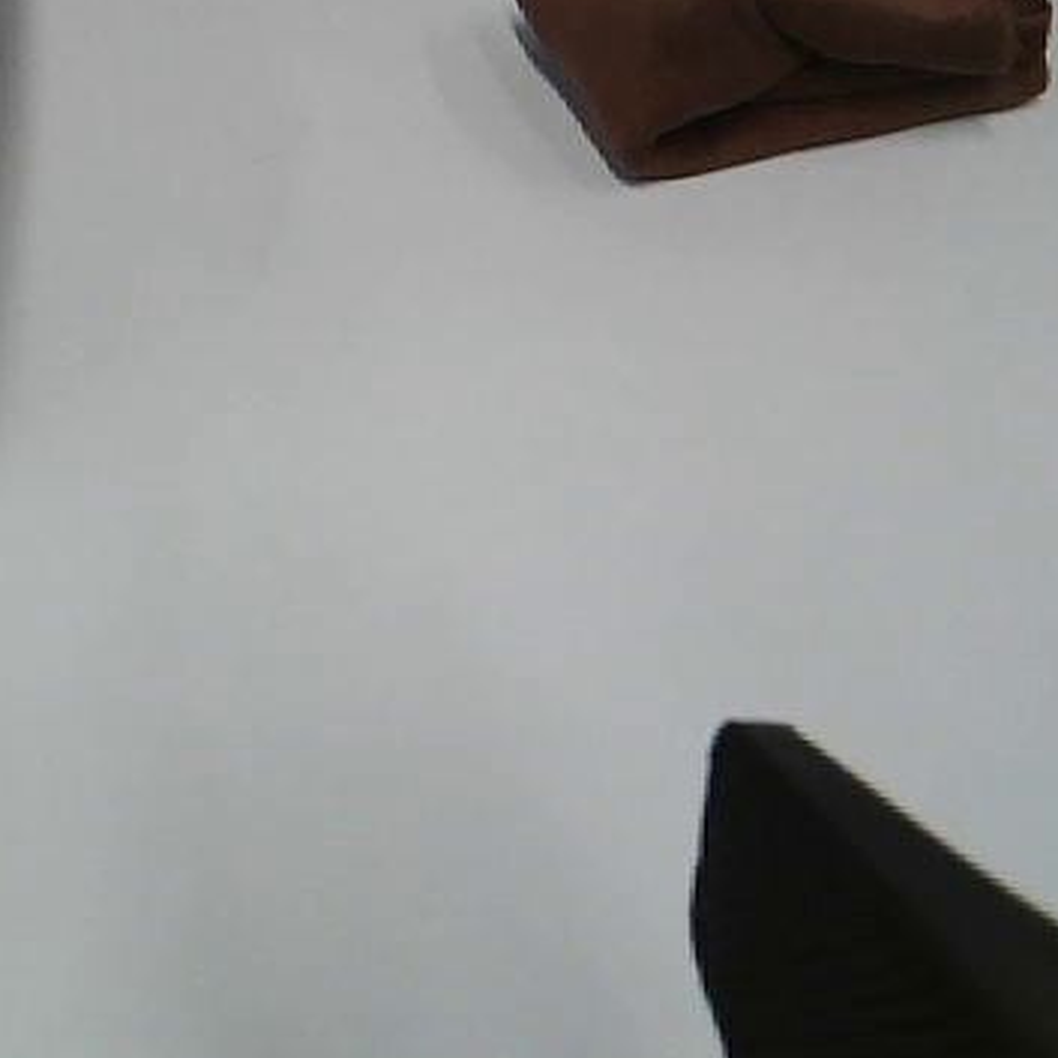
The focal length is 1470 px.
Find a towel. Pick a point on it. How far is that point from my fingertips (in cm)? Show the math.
Where the fingertips would meet: pixel (317, 832), depth ≈ 12.1 cm
Towel: pixel (789, 43), depth ≈ 53.8 cm
Ahead = object depth - fingertip depth = 53.8 - 12.1 = 41.7 cm
Right of the fingertips ≈ 17.1 cm
Down from the fingertips ≈ -17.7 cm
Total distance = √(ahead² + right² + down²) = √(41.7² + 17.1² + (-17.7)²) = 48.4 cm
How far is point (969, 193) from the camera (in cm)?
54.1
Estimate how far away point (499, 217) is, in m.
0.541
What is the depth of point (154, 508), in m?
0.459
